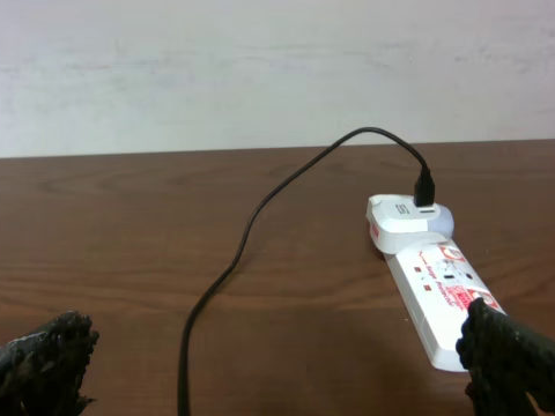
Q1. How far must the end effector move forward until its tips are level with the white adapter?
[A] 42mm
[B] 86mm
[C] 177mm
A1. C

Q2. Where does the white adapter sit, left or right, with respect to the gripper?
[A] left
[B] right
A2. B

